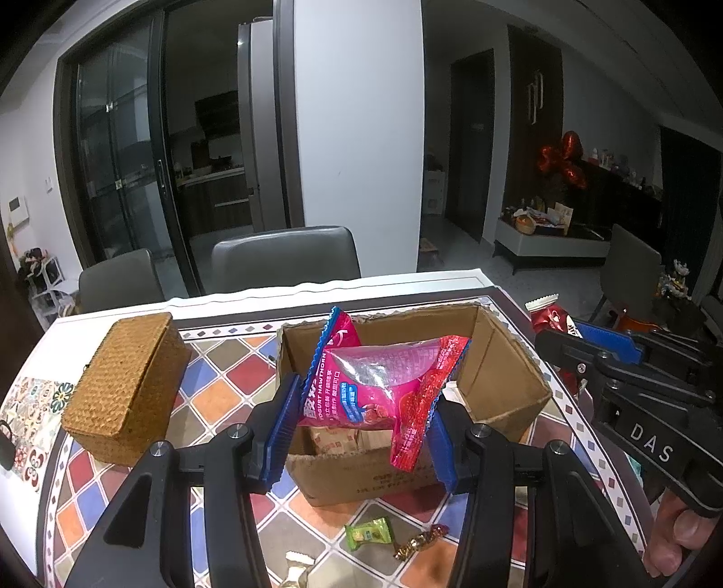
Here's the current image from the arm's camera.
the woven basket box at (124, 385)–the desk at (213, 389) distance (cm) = 15
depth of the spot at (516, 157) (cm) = 186
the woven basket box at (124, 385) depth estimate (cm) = 27
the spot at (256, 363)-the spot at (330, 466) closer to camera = spot at (330, 466)
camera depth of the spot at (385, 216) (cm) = 134
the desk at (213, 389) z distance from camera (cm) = 39
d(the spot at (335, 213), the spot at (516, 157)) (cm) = 179
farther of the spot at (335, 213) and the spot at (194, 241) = spot at (194, 241)
